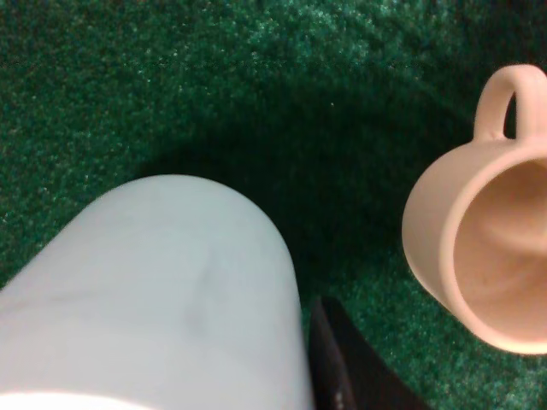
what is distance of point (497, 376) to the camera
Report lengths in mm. 181 mm
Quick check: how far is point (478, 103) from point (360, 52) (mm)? 41 mm
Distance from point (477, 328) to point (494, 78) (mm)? 68 mm
